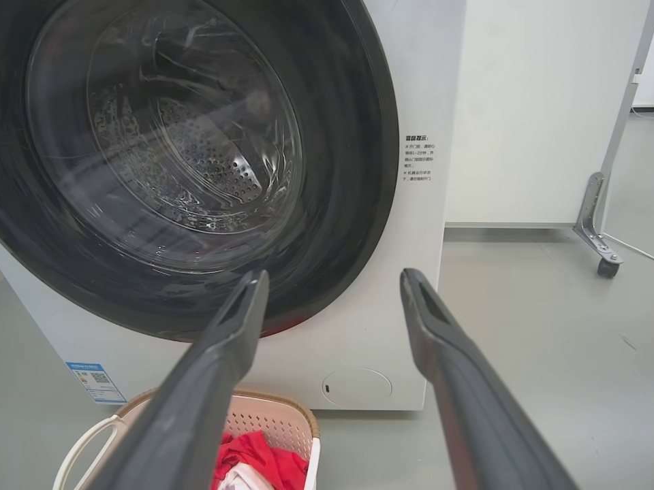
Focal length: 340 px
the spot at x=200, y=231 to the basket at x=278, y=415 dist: 27.9 centimetres.
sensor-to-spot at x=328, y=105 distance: 32.7 centimetres.
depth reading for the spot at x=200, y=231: 44.0 centimetres.
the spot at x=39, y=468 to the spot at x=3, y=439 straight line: 14.2 centimetres.
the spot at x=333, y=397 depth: 53.3 centimetres.
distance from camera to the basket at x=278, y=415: 46.7 centimetres.
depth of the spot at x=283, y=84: 33.3 centimetres.
